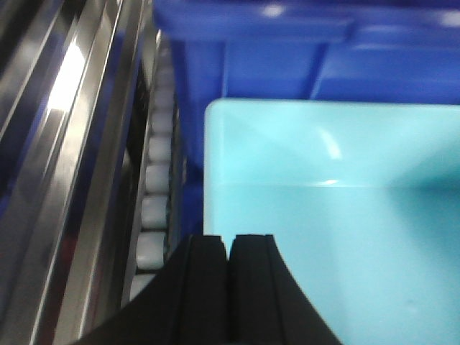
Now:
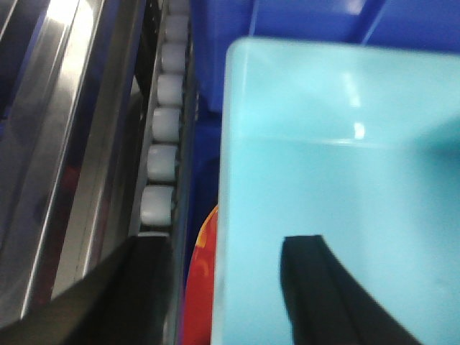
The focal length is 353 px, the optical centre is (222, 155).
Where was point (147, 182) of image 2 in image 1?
[141, 230]
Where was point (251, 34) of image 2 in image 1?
[223, 96]
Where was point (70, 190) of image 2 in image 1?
[72, 239]
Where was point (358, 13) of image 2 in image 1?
[304, 78]
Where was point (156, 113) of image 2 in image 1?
[148, 169]
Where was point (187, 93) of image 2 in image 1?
[175, 152]
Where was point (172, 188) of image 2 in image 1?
[164, 234]
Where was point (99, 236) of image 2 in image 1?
[96, 285]
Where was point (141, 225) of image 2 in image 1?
[137, 269]
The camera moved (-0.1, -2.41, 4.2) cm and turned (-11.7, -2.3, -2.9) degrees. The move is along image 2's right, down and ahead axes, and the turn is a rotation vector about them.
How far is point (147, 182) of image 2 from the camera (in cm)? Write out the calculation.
Match in image 1: (141, 230)
Lens distortion: small
Without the rotation = (141, 230) rotated by (11.7, 2.3, 2.9) degrees = (156, 153)
Shift in y = 153 - 182 = -29 px
Pixels from centre = 153 - 155 = -2 px
Depth = (focal length * move down - pixels from centre * move ahead) / shift = (353 * (-2.41) - (-2) * 4.2) / (-29) = (-850.73 - (-8.4)) / (-29) = -842.33 / (-29) = 29.0 cm
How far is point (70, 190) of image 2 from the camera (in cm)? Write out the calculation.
Match in image 1: (72, 239)
Lens distortion: small
Without the rotation = (72, 239) rotated by (11.7, 2.3, 2.9) degrees = (90, 158)
Shift in y = 158 - 190 = -32 px
Pixels from centre = 158 - 155 = 3 px
Depth = (focal length * move down - pixels from centre * move ahead) / shift = (353 * (-2.41) - 3 * 4.2) / (-32) = (-850.73 - 12.6) / (-32) = -863.33 / (-32) = 27.0 cm
